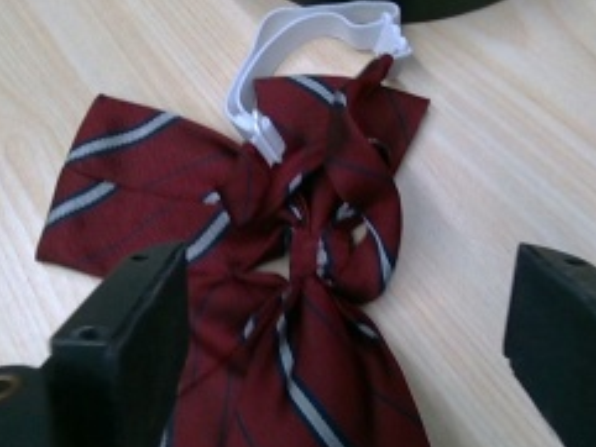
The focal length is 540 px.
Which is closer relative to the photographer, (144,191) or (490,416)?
(490,416)

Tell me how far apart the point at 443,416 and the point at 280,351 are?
0.049m

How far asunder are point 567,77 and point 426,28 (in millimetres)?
51

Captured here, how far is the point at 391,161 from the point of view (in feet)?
0.567

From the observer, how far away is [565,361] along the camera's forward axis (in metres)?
0.083

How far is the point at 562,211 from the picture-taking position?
16.5cm

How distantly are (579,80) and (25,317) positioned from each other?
7.88 inches

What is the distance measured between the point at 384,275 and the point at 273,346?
3.8 centimetres

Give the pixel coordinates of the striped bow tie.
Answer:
(268,300)

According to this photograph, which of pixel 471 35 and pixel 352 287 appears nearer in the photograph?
pixel 352 287

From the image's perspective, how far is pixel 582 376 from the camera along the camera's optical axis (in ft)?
0.258

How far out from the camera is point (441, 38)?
19.2cm

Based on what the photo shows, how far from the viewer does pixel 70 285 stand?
178 mm

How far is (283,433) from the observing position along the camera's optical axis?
0.472ft

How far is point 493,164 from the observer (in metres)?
0.173

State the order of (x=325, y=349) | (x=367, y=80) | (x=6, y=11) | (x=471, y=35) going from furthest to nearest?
(x=6, y=11) > (x=471, y=35) > (x=367, y=80) > (x=325, y=349)

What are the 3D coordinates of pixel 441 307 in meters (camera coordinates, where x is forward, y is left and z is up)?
(0.160, -0.043, -0.025)

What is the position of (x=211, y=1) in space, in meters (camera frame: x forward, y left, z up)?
(0.212, 0.034, 0.087)
